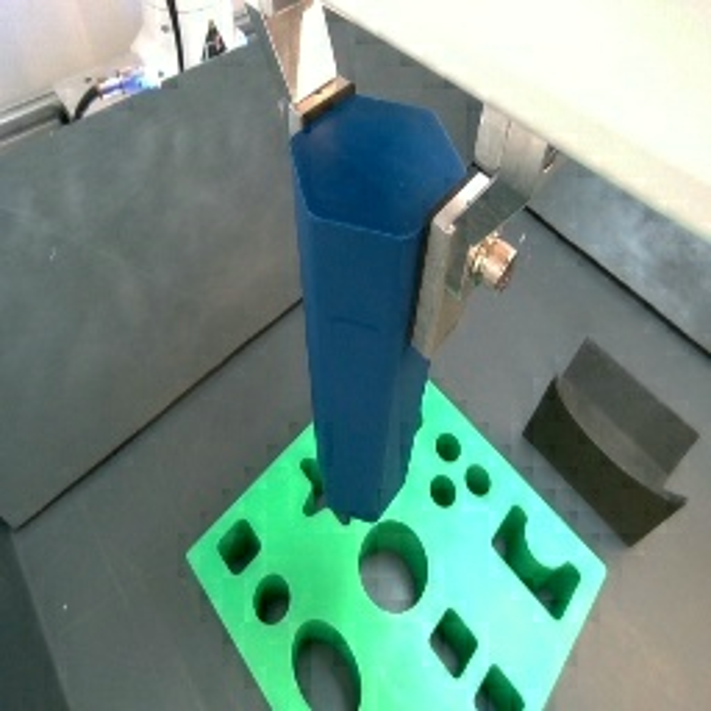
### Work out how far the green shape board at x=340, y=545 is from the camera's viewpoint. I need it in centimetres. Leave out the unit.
32.9

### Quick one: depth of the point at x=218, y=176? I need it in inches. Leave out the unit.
17.7

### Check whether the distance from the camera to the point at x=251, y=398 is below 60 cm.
Yes.

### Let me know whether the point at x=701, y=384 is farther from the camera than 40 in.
No.

